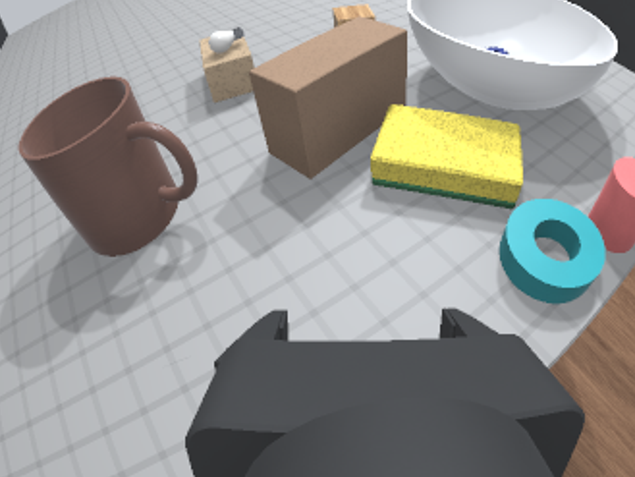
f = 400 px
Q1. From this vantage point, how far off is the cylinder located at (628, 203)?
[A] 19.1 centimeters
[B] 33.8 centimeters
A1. A

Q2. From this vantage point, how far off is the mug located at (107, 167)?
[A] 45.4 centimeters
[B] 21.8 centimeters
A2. B

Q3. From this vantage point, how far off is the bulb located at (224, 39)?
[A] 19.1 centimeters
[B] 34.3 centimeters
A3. B

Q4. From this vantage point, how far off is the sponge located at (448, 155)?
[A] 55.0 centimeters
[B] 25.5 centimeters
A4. B

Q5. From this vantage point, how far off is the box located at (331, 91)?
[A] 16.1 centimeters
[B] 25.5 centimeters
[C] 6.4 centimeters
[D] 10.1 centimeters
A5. B

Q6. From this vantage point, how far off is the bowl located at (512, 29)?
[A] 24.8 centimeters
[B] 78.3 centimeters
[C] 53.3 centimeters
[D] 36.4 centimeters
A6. D

